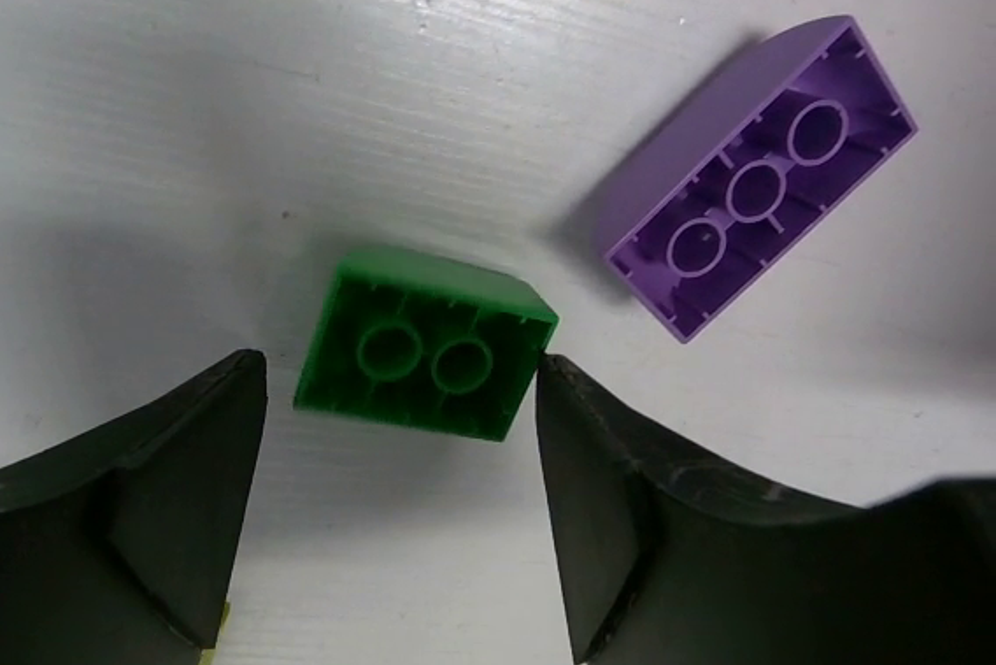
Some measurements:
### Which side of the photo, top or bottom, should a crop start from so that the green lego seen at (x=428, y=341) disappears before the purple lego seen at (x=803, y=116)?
Bottom

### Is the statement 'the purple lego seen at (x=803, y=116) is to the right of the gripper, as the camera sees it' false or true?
True

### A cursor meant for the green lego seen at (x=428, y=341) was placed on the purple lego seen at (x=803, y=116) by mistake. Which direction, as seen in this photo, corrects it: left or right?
Left

